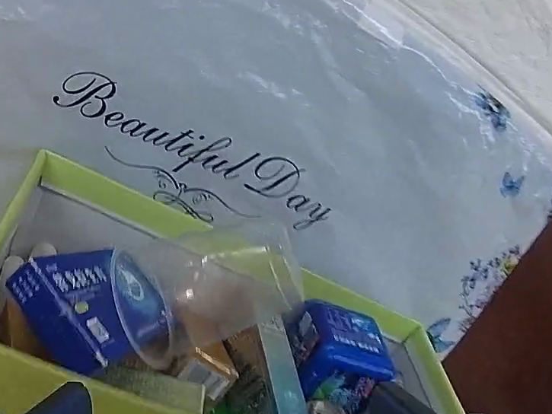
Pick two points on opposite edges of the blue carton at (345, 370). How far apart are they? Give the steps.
Physical span ≈ 7.4 cm
Edges: (319, 300), (360, 410)
Apparent span = √((360 - 319)² + (410 - 300)²) = 117 px
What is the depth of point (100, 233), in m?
0.331
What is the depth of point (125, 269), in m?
0.314
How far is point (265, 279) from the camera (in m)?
0.355
